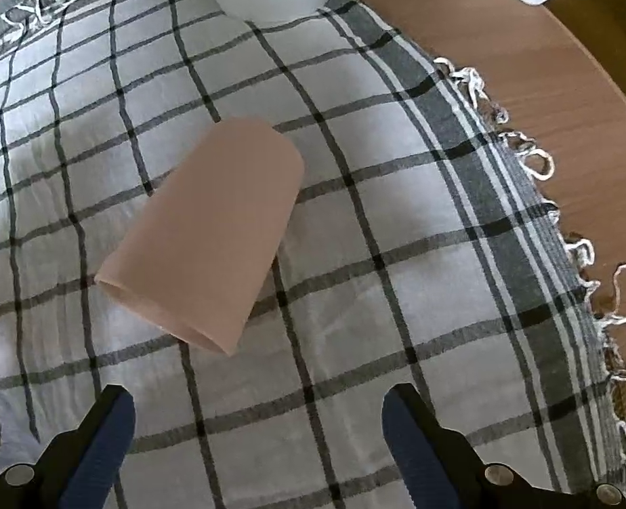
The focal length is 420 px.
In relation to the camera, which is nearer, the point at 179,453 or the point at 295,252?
the point at 179,453

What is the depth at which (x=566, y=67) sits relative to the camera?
0.295 m

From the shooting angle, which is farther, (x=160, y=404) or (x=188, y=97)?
(x=188, y=97)

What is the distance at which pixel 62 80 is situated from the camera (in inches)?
12.18

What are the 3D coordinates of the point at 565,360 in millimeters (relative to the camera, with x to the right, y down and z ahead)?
(147, 56, 202)

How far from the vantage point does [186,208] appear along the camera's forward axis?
0.177 m

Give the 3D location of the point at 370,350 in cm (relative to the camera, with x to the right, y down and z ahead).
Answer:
(3.1, 4.9, 21.1)

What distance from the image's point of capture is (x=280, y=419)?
20.0 centimetres

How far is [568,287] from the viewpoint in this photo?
0.708ft

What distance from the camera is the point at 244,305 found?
184 millimetres

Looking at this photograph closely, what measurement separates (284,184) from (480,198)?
122 mm

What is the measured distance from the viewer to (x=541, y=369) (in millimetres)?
202

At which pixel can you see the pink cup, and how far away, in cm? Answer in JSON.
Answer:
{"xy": [205, 230], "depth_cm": 17.3}

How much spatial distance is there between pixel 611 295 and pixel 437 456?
0.218 metres

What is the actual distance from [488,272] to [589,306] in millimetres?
71

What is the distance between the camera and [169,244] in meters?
0.166

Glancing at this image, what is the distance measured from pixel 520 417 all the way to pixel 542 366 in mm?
31

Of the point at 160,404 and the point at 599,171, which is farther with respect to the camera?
the point at 599,171
